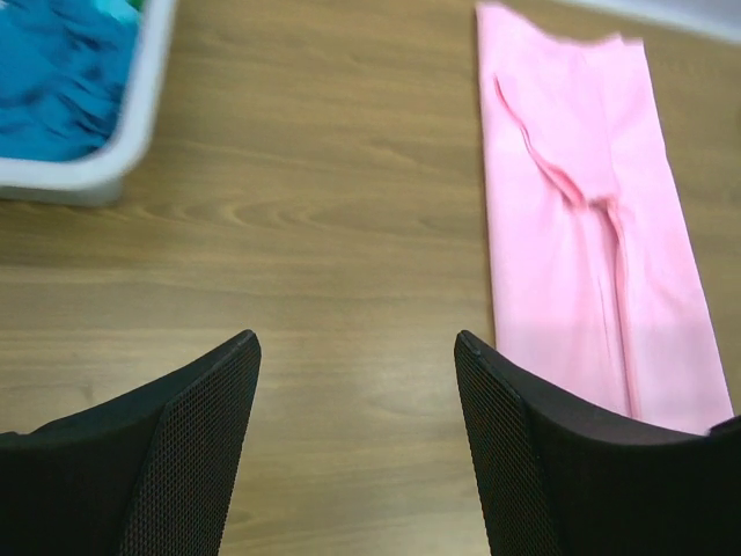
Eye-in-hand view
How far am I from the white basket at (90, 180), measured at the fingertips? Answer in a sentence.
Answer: Measured at the fingertips, my distance to the white basket at (90, 180) is 16.6 centimetres.
